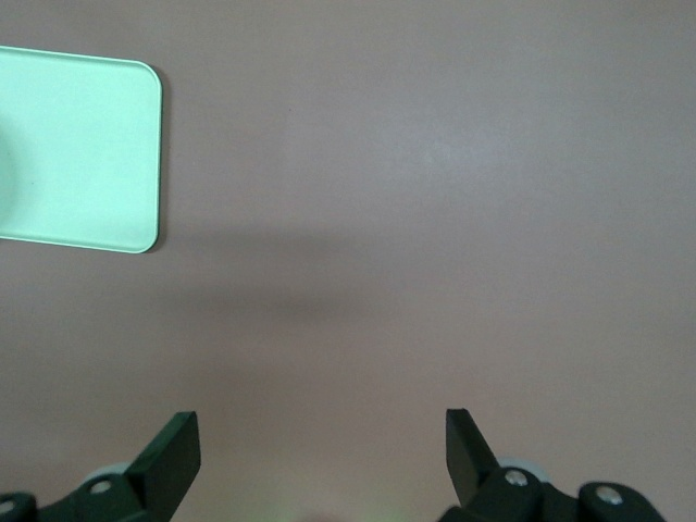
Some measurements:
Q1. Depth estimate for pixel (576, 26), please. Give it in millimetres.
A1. Close to 537 millimetres.

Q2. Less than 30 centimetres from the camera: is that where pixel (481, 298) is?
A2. no

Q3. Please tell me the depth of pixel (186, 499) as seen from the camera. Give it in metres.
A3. That's 0.691 metres.

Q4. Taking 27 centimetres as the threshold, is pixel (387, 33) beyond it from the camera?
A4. yes

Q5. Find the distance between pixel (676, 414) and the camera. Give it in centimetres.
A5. 62.2 centimetres.

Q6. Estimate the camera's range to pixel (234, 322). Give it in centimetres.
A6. 63.2 centimetres, roughly.

